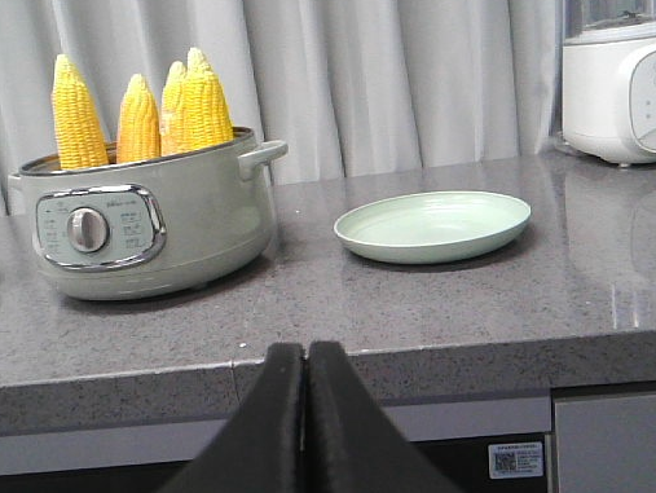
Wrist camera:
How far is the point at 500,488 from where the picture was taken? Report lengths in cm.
51.0 cm
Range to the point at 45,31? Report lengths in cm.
104.6 cm
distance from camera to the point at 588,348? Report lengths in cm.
45.4 cm
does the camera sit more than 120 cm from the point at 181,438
no
